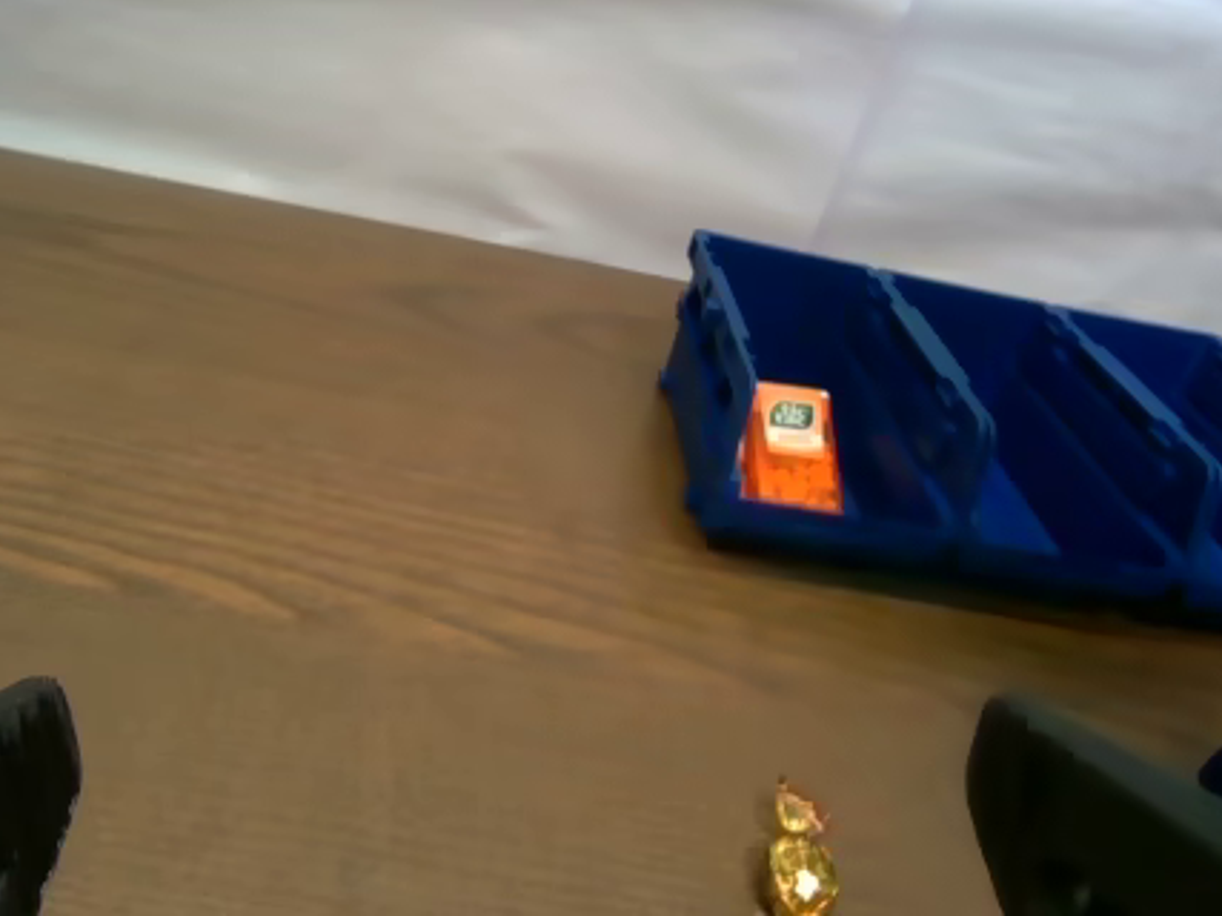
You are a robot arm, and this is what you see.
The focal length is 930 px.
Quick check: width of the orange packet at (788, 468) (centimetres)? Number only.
3.7
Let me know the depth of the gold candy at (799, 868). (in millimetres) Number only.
261
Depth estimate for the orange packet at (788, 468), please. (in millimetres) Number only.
385
